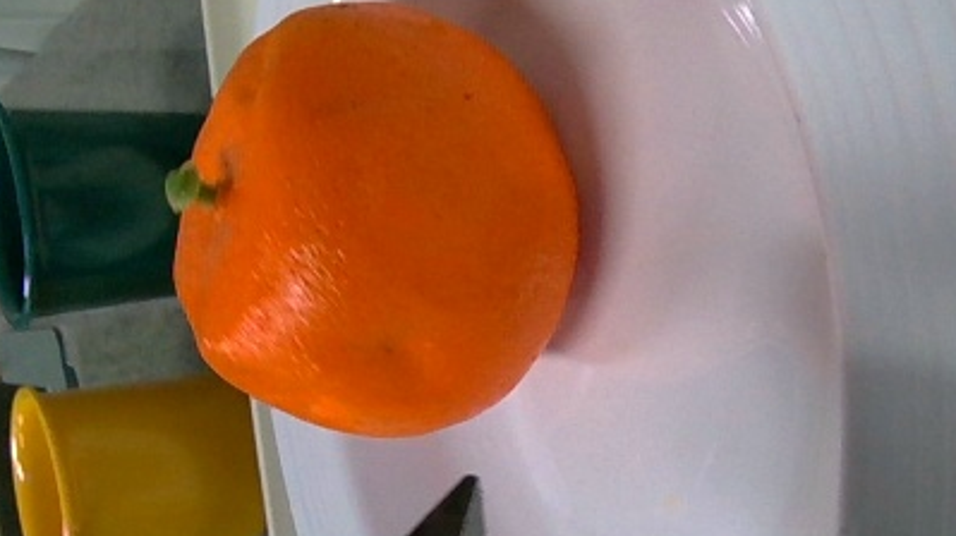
- The orange width?
- 6.7cm
- distance camera the plate located at 803,467
- 14.2cm
